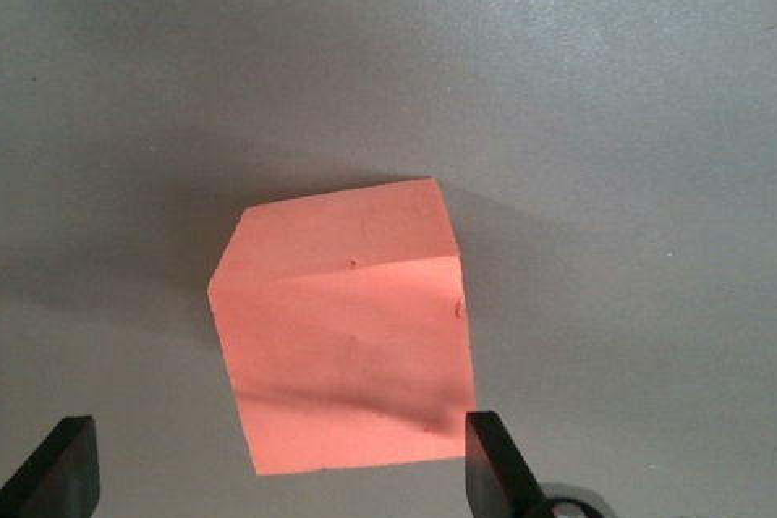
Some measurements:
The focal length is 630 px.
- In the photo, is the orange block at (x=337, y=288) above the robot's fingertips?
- Yes
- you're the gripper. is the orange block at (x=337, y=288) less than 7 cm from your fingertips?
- Yes
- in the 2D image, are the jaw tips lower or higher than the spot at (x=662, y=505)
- Higher
